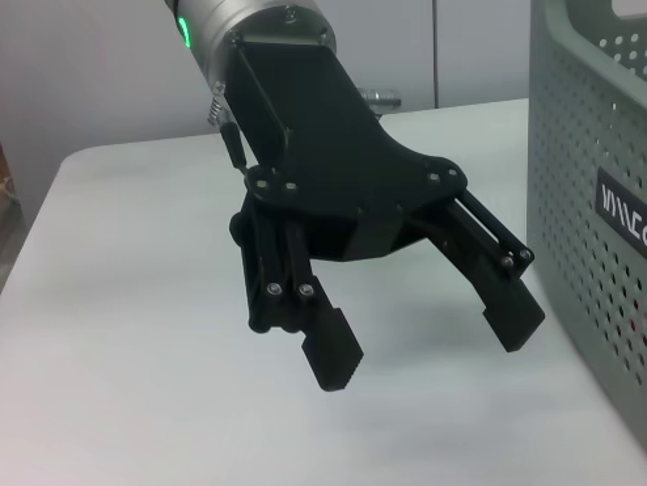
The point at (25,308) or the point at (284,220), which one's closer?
the point at (284,220)
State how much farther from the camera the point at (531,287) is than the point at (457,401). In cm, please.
7 cm
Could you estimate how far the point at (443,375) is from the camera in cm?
39 cm
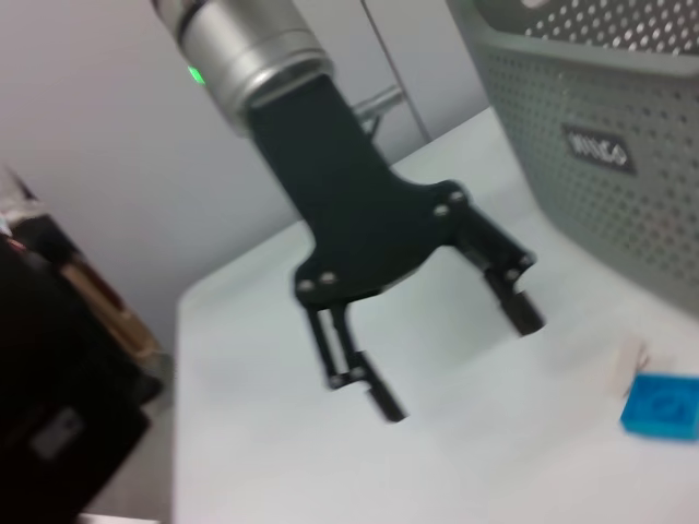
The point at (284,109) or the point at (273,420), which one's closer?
the point at (284,109)
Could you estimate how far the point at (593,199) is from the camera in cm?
36 cm
